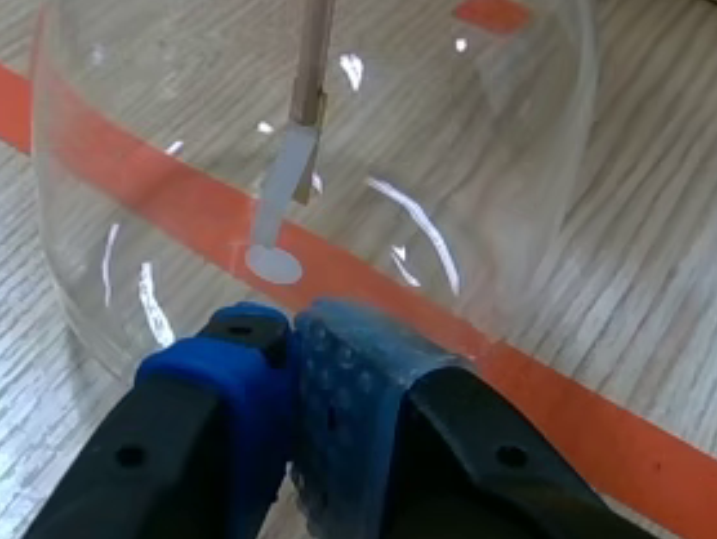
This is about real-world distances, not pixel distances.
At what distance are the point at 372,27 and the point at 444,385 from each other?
0.060 metres

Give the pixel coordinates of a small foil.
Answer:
(287,171)

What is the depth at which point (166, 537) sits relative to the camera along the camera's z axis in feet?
0.266

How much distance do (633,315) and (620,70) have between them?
0.084 metres

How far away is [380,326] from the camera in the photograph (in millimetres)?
112

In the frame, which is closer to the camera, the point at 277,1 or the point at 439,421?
the point at 439,421

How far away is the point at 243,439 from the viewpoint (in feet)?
0.345

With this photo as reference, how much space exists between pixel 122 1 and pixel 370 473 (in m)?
0.079

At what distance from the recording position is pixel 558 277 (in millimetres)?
228

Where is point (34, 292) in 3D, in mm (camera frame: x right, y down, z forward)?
(-67, 5, 203)

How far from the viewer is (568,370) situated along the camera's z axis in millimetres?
211

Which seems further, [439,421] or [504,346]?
[504,346]

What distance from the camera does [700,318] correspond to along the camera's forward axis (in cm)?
22.6

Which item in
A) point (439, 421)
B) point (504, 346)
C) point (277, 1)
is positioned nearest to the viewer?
point (439, 421)

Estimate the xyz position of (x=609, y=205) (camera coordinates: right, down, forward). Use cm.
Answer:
(5.7, -1.5, 24.5)

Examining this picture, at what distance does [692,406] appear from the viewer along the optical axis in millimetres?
210

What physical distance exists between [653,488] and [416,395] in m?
0.113

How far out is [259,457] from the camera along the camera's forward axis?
0.361 feet
